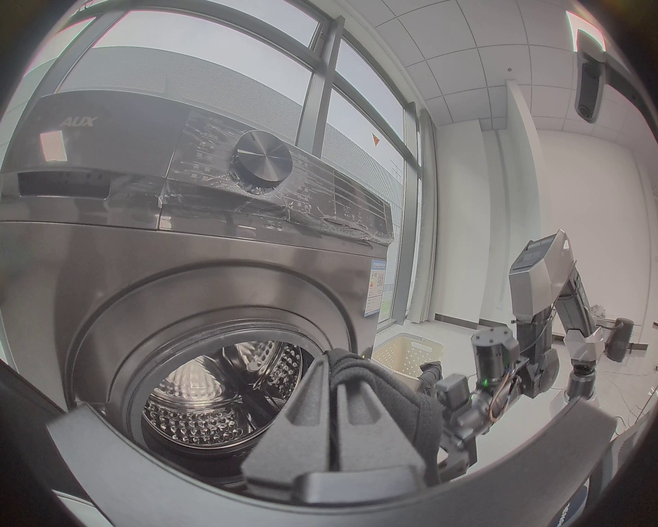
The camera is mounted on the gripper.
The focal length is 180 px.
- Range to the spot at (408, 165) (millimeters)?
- The camera is 1885 millimeters from the spot at (408, 165).
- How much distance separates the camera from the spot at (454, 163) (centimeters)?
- 182.5 centimeters from the camera.
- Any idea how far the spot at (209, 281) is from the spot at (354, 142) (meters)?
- It comes to 1.466 meters.
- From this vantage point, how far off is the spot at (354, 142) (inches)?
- The camera is 47.9 inches from the spot at (354, 142).
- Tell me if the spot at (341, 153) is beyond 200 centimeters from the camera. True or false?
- False
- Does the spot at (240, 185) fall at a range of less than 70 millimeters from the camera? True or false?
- False
